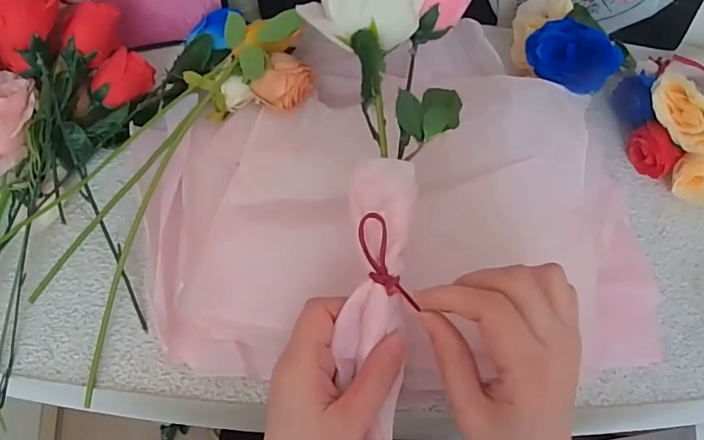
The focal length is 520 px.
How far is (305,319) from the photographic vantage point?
0.936ft

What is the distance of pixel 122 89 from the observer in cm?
39.0

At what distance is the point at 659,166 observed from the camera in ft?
1.268

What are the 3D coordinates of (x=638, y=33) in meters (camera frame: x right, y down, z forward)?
(0.316, -0.209, 0.481)

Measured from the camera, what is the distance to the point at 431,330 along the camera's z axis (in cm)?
26.7

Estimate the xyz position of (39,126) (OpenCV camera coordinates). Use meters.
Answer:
(-0.253, -0.082, 0.364)

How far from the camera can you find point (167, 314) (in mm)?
324

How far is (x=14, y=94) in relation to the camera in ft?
1.174

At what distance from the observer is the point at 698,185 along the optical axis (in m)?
0.376

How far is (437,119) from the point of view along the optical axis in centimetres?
31.1

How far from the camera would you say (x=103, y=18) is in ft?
1.215

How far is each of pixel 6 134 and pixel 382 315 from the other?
0.329 m

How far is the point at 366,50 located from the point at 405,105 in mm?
40

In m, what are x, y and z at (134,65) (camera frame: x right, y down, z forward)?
(-0.180, -0.134, 0.397)

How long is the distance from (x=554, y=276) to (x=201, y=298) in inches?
8.47
